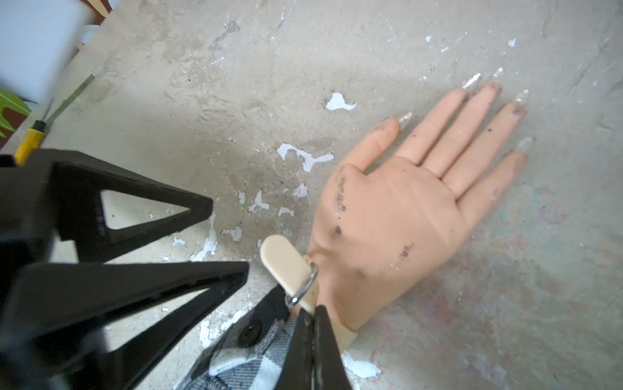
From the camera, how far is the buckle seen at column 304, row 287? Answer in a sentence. The estimated depth of the buckle seen at column 304, row 287 from the camera is 90 millimetres.
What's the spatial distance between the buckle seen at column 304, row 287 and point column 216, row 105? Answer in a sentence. The direct distance between the buckle seen at column 304, row 287 and point column 216, row 105 works out to 266 millimetres.
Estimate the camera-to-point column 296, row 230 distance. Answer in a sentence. Relative to the camera, point column 296, row 230 sits at a depth of 200 millimetres.
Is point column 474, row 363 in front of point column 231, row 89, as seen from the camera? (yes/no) yes
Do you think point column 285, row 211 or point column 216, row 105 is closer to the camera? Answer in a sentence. Comparing point column 285, row 211 with point column 216, row 105, the nearer to the camera is point column 285, row 211.
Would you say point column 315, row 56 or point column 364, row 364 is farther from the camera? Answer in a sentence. Given point column 315, row 56 and point column 364, row 364, the farther one from the lens is point column 315, row 56.
